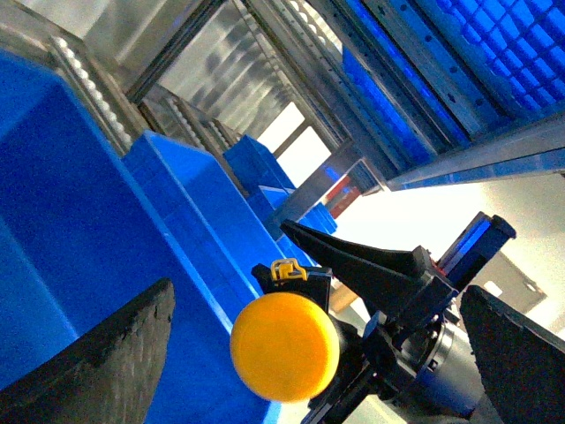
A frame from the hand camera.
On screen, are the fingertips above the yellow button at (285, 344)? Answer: yes
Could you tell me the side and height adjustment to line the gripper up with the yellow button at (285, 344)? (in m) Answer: left 0.008 metres / down 0.039 metres
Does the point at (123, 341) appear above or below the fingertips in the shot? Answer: below
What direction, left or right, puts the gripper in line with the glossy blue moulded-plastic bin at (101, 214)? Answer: left
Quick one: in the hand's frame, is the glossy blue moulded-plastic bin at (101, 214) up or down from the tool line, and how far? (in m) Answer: down 0.134 metres
